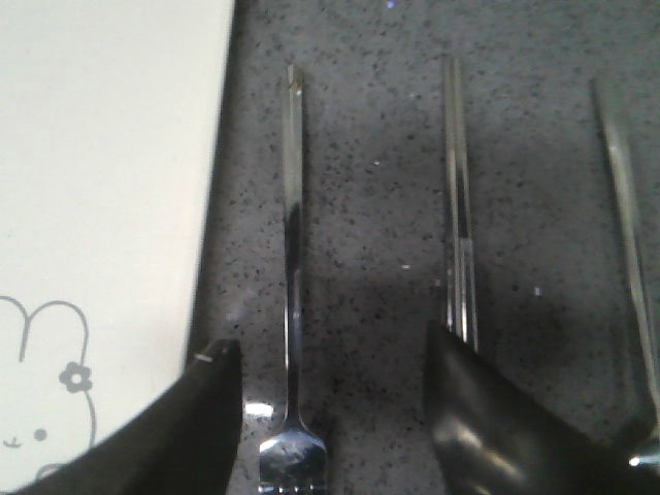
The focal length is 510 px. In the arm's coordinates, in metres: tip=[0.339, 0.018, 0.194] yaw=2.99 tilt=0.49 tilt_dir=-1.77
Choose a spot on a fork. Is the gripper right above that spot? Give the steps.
Fork: at (293, 267)
Spot straight below the gripper: (333, 344)
Error right in the image ≈ -0.015 m
Error up in the image ≈ 0.030 m
Image right, in the arm's axes = (cos(yaw), sin(yaw)) = (cos(2.99), sin(2.99)) = (-0.989, 0.151)
Image up, in the arm's axes = (-sin(yaw), cos(yaw)) = (-0.151, -0.989)
Move = error right × image right + error up × image up = -0.015 × (-0.989, 0.151) + 0.030 × (-0.151, -0.989) = (0.010, -0.032) m
Target = tip + move = (0.339, 0.018) + (0.010, -0.032) = (0.349, -0.014) m
Length of the move = √(0.010² + (-0.032)²) = 0.034 m
Lined up (within 0.02 m)? 0.034 ≥ 0.02, so no
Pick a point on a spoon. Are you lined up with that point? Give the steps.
Spoon: at (627, 227)
Spot straight below the gripper: (333, 344)
Error right in the image ≈ 0.120 m
Error up in the image ≈ 0.045 m
Image right, in the arm's axes = (cos(yaw), sin(yaw)) = (cos(2.99), sin(2.99)) = (-0.989, 0.151)
Image up, in the arm's axes = (-sin(yaw), cos(yaw)) = (-0.151, -0.989)
Move = error right × image right + error up × image up = 0.120 × (-0.989, 0.151) + 0.045 × (-0.151, -0.989) = (-0.125, -0.026) m
Target = tip + move = (0.339, 0.018) + (-0.125, -0.026) = (0.214, -0.008) m
Length of the move = √((-0.125)² + (-0.026)²) = 0.128 m
Lined up (within 0.02 m)? 0.128 ≥ 0.02, so no
